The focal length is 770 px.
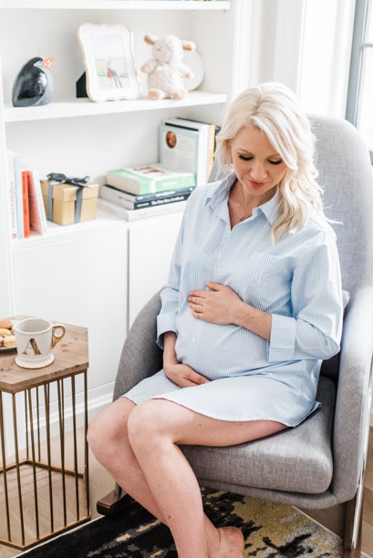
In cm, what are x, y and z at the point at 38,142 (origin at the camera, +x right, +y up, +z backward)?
(-46, 43, -241)

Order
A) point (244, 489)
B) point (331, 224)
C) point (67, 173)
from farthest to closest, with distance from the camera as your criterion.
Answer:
point (67, 173), point (331, 224), point (244, 489)

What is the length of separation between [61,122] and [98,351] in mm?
745

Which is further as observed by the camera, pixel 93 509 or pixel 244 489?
pixel 93 509

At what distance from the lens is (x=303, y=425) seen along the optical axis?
1.80 metres

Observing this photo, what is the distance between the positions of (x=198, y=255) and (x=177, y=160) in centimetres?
84

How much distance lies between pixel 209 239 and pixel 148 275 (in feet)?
2.22

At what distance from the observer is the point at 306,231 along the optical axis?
1.78 metres

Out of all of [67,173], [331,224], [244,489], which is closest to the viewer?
[244,489]

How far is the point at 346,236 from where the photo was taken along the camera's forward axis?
2112 mm

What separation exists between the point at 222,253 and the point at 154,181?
0.67 metres

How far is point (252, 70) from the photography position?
2.63m

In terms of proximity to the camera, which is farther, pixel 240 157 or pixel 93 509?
pixel 93 509

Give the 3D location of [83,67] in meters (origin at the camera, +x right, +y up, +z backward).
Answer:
(-0.33, 0.67, -2.44)

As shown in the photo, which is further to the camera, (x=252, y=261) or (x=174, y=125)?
(x=174, y=125)

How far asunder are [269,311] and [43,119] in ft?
3.36

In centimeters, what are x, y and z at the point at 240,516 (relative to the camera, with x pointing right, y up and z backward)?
(15, -65, -210)

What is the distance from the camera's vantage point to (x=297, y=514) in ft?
6.98

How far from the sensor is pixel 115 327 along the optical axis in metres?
2.53

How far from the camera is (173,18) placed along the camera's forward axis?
2.63m

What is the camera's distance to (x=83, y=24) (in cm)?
233

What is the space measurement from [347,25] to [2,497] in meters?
1.92

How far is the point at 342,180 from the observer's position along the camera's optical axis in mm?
2101
